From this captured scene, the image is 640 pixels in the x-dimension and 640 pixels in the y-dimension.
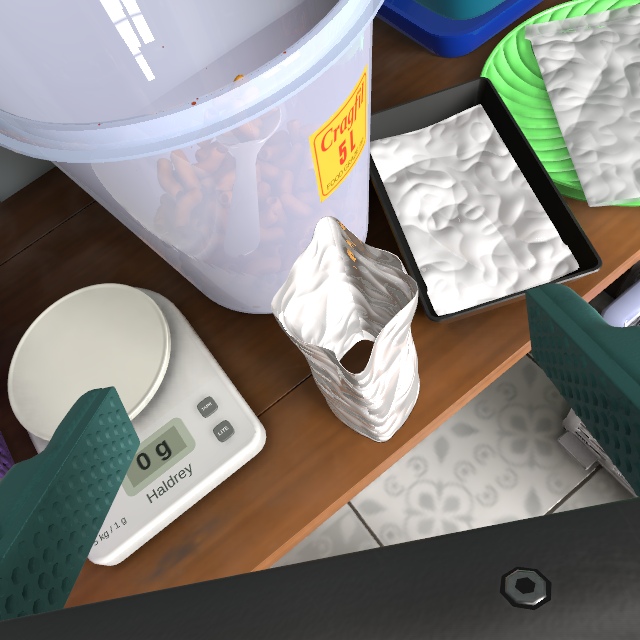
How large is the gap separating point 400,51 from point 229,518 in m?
0.447

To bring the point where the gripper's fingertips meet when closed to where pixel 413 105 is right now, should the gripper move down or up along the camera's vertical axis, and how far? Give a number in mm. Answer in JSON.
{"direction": "up", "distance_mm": 188}

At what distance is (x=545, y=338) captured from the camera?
133mm

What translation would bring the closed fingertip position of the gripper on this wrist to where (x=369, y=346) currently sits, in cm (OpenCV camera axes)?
(3.6, 0.6, 25.6)

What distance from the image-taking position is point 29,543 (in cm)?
10.6

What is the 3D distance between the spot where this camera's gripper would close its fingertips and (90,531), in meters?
0.067

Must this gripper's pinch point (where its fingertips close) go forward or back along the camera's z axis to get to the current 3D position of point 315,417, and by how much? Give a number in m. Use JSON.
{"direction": "forward", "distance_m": 0.240}

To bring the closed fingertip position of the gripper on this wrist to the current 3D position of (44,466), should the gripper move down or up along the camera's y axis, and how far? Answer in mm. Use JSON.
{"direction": "down", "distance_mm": 18}

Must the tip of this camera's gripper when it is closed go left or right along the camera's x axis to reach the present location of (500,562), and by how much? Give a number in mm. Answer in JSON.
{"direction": "right", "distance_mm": 18}

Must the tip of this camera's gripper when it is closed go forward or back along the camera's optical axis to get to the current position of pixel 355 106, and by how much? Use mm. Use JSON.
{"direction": "forward", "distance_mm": 142}

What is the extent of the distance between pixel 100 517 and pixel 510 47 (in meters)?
0.520

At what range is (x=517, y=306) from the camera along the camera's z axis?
1.315 ft

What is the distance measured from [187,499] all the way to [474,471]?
49.9cm

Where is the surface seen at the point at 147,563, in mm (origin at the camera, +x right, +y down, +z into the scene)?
(-113, 160, 369)

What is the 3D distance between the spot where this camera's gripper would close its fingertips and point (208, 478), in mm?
242

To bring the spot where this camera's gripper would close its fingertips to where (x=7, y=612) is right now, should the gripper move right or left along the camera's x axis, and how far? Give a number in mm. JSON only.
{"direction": "left", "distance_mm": 54}

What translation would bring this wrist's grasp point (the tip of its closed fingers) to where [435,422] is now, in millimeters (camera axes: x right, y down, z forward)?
(78, 56, 229)

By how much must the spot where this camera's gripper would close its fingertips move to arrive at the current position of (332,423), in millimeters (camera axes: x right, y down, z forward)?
(8, 58, 236)

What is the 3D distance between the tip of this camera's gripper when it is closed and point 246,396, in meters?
0.266

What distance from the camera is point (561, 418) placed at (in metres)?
0.767
